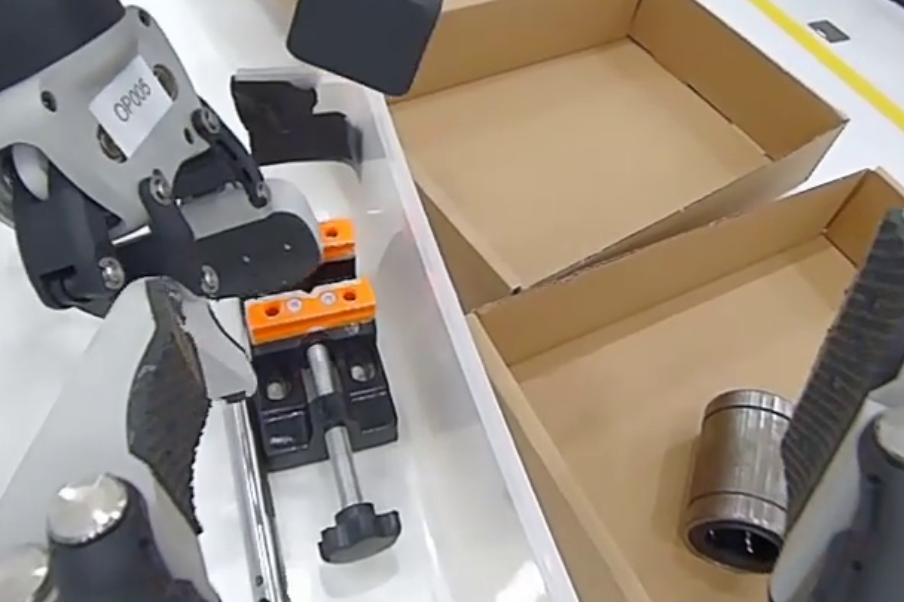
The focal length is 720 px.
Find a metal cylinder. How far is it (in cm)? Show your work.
Location: (733, 480)
Endpoints: (724, 567), (759, 389)
Size in the image = √((759 - 724)² + (567 - 389)²) = 181 px
Physical size ≈ 8.5 cm
Distance = focal length × physical size / size in the image = 720 × 8.5 / 181 = 33.8 cm
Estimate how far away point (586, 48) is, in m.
0.605
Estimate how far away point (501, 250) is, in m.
0.442
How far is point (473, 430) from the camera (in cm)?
27.1
